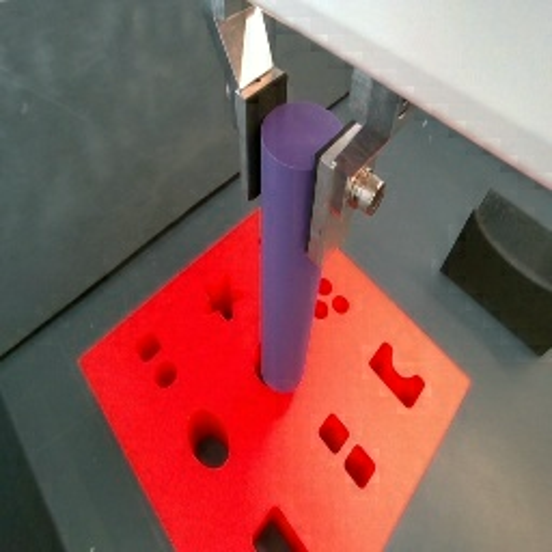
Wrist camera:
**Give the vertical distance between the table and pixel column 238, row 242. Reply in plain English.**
Its height is 1.9 inches.

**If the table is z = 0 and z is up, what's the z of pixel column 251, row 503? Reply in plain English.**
Its height is 2.0 inches.

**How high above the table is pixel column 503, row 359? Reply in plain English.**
Its height is 0.0 inches.

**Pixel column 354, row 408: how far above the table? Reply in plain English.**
It's 2.0 inches up.

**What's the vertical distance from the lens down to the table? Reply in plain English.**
The camera is at 11.9 inches.

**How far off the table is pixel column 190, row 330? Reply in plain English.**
Its height is 1.9 inches.

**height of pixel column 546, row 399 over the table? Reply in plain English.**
It's 0.0 inches up.

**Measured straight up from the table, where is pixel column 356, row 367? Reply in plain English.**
It's 2.0 inches up.

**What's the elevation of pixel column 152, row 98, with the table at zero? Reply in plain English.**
Its height is 3.2 inches.

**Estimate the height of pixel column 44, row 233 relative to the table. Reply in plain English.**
Its height is 1.9 inches.

